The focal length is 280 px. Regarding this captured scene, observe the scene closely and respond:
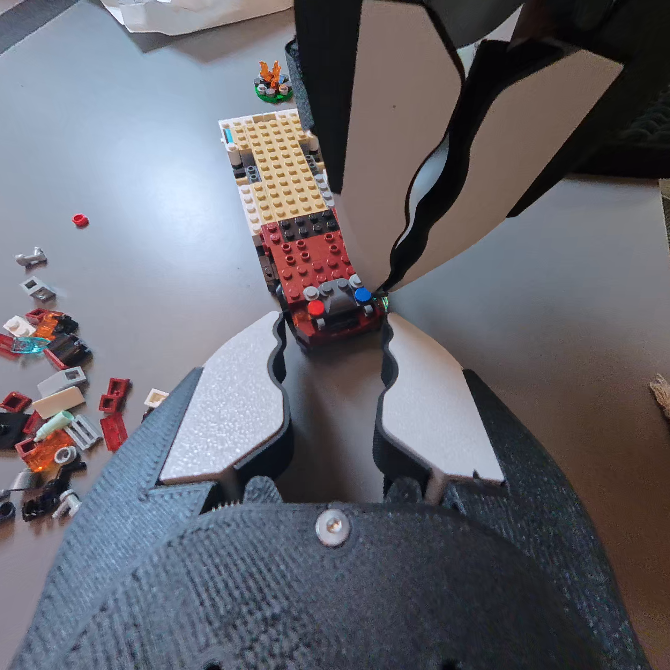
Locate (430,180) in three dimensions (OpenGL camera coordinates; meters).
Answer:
(0.071, 0.116, -0.210)

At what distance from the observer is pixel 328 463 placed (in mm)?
135

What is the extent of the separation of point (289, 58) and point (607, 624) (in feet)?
0.48

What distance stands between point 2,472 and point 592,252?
352mm

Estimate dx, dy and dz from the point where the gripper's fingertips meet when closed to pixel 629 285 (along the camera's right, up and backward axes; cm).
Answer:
(19.1, 2.3, -3.7)

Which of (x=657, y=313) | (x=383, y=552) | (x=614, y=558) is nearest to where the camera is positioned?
(x=383, y=552)

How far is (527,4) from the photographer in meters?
0.07

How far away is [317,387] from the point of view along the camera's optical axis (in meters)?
0.15

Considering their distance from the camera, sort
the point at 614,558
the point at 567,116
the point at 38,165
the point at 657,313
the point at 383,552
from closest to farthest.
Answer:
1. the point at 383,552
2. the point at 567,116
3. the point at 614,558
4. the point at 657,313
5. the point at 38,165

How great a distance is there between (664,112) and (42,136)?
1.574 feet

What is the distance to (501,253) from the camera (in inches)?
7.40

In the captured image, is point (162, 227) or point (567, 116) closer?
point (567, 116)

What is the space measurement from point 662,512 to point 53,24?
590mm

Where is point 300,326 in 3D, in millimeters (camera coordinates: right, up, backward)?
(-17, 4, -135)

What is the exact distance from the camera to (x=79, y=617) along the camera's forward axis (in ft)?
0.14

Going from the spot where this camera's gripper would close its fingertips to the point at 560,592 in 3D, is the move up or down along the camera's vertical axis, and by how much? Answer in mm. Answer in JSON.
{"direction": "down", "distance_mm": 50}

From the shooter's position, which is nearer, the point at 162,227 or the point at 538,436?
the point at 538,436

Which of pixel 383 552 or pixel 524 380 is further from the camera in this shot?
pixel 524 380

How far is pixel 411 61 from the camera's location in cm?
6.4

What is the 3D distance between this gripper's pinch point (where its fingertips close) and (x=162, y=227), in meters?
0.14

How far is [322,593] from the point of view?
4.2 centimetres

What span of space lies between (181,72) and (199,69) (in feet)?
0.05

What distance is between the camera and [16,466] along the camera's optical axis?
0.13 metres

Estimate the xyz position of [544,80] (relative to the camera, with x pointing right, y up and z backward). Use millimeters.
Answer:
(50, 61, -68)

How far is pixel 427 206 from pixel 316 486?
0.423 ft

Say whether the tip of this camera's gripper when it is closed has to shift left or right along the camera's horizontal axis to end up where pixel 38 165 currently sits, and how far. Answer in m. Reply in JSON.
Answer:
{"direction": "left", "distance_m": 0.211}

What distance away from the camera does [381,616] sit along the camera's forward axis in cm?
4.0
